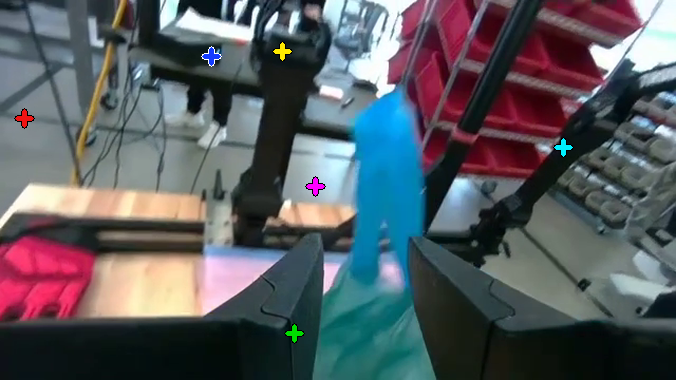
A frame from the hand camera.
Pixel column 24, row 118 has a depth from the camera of 88.5 inches.
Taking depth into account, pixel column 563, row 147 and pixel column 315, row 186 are 72.4 inches apart.
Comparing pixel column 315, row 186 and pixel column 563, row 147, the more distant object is pixel column 315, row 186.
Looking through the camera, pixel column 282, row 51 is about 16.7 inches away.
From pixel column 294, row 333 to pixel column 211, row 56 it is 36.2 inches.
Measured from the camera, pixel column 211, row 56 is 33.2 inches away.
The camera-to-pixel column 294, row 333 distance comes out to 2.4 inches.
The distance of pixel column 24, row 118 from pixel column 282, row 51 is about 108.0 inches.
